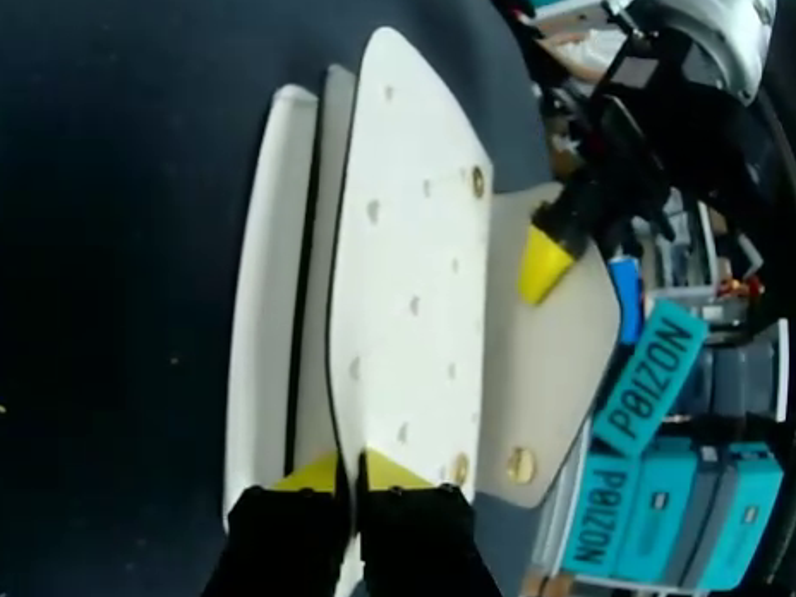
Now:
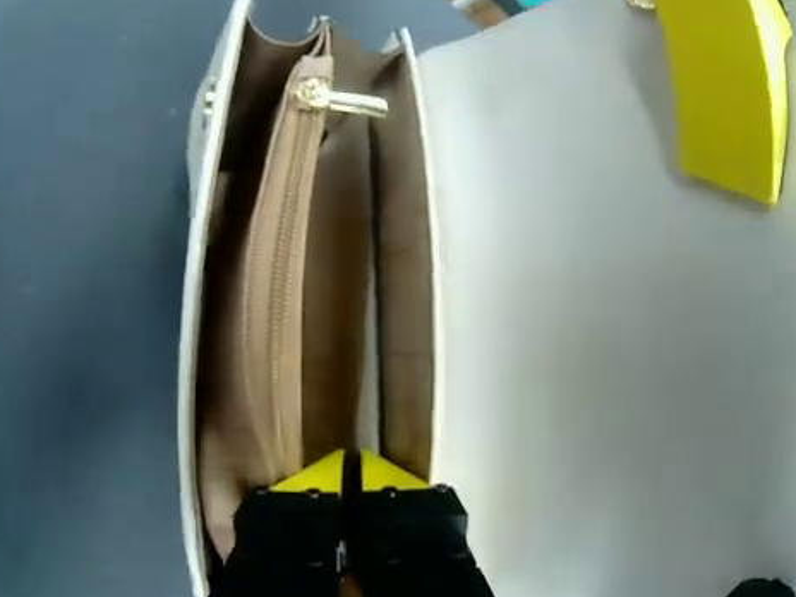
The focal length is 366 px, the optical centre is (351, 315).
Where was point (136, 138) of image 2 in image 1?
[255, 122]
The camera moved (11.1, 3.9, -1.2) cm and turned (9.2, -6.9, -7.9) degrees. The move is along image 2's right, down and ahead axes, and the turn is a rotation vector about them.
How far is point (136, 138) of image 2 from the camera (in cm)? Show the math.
In image 1: (255, 122)
Lens distortion: too large to triangulate
Estimated depth ≈ 16.6 cm
